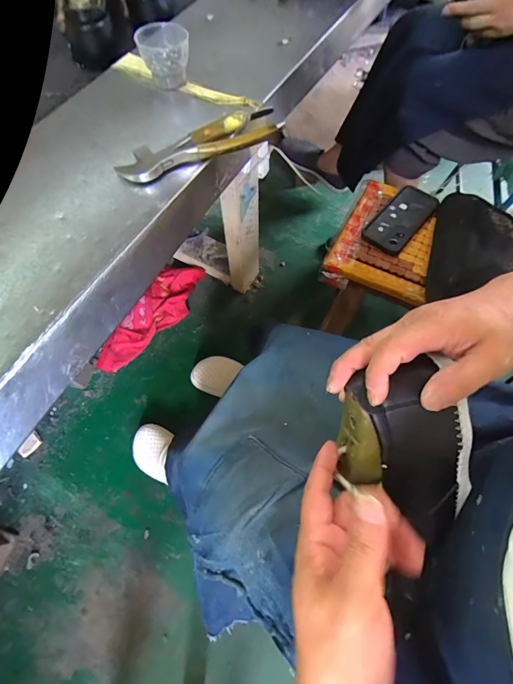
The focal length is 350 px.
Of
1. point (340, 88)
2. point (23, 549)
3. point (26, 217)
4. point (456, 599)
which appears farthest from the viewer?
point (340, 88)

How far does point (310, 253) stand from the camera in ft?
4.023

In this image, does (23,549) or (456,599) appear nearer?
(456,599)

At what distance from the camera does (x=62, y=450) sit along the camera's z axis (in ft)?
3.148

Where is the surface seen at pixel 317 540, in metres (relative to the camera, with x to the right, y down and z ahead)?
(0.041, 0.135, 0.239)

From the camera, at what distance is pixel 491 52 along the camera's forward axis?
0.697 m

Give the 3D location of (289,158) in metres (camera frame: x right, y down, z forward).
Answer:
(0.122, -0.673, 1.285)

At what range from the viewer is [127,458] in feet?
3.101

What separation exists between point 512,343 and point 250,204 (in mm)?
708

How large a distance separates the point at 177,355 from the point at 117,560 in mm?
541

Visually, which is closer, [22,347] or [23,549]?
[22,347]

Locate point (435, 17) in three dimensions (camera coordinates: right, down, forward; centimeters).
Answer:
(36.9, -67.0, 72.3)

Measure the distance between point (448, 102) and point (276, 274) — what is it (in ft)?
2.099

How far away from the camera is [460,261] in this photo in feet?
1.838

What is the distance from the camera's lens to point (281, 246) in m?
1.234

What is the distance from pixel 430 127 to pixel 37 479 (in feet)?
4.258

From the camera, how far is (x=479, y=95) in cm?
72.4

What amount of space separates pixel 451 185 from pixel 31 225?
130.9cm

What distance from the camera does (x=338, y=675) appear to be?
0.625ft

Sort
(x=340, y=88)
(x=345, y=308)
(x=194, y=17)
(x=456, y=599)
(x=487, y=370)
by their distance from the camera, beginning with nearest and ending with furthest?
(x=487, y=370) < (x=456, y=599) < (x=194, y=17) < (x=345, y=308) < (x=340, y=88)

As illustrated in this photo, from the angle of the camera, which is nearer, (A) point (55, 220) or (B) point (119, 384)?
(A) point (55, 220)

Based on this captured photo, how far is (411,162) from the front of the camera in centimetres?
89.7

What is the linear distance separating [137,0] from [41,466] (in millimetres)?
1030
